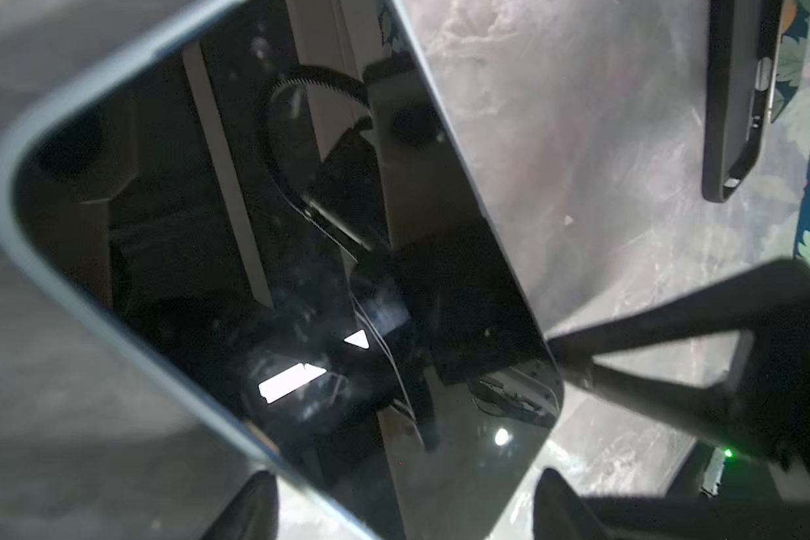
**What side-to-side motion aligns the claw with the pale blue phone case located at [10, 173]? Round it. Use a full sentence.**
The horizontal offset in the image from the tool tip to the pale blue phone case located at [10, 173] is 6 centimeters left.

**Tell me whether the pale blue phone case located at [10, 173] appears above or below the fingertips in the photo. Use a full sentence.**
The pale blue phone case located at [10, 173] appears above the fingertips in the photo.

